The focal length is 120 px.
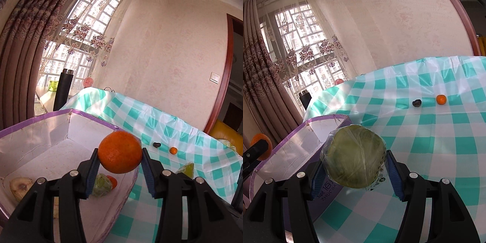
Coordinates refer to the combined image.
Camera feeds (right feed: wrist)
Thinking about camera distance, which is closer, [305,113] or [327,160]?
[327,160]

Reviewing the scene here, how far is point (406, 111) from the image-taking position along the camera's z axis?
1.382 ft

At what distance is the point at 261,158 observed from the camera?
4.57 inches

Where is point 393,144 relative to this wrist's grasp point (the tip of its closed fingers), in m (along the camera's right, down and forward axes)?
(0.086, 0.022, 0.176)

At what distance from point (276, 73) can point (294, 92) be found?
311 millimetres

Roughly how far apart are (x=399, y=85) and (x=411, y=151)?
341 mm

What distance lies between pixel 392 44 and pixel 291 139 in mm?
1084

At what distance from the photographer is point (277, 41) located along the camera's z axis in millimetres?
685

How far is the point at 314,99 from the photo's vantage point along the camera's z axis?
44.9cm

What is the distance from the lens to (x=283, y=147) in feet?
1.106

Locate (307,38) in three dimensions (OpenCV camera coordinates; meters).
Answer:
(-0.594, -0.906, 0.892)

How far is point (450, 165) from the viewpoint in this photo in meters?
0.170

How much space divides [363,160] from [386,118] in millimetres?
355

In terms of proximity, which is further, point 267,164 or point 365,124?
point 365,124

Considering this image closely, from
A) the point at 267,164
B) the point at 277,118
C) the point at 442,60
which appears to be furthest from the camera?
the point at 277,118

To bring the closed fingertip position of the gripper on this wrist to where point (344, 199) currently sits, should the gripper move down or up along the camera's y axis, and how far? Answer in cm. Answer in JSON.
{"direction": "down", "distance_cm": 12.9}

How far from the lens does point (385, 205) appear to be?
165 mm

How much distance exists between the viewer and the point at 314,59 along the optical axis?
40.13 inches

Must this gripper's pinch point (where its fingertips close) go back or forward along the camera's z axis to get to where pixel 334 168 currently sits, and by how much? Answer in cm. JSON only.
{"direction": "back", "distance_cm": 3.3}

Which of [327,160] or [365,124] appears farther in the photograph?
[365,124]

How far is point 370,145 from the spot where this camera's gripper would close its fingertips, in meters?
0.029

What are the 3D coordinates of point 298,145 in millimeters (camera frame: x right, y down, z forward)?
(-253, 90, 380)

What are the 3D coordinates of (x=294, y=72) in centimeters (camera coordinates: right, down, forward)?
(-66.6, -47.9, 89.1)

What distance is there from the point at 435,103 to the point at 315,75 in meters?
1.139

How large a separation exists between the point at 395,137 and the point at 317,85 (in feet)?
3.639

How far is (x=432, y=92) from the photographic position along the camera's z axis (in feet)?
1.349

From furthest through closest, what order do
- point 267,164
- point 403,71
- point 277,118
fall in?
point 277,118
point 403,71
point 267,164
